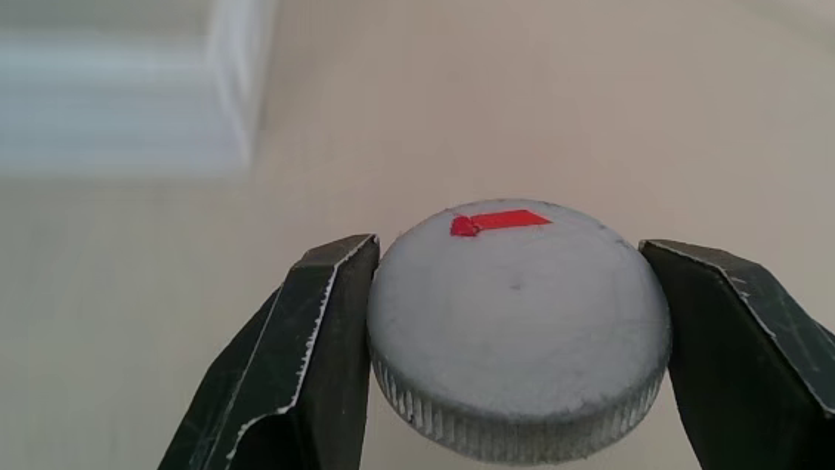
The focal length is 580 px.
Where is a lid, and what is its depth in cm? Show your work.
Position in the image: (517, 325)
Endpoints: (370, 332), (670, 332)
Size in the image = 670 - 370 = 300 px
Physical size: about 4.3 cm
Distance from the camera = focal length * physical size / size in the image = 580 * 4.3 / 300 = 8.3 cm
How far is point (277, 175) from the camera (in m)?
0.165
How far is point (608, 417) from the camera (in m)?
0.073
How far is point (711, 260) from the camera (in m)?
0.081
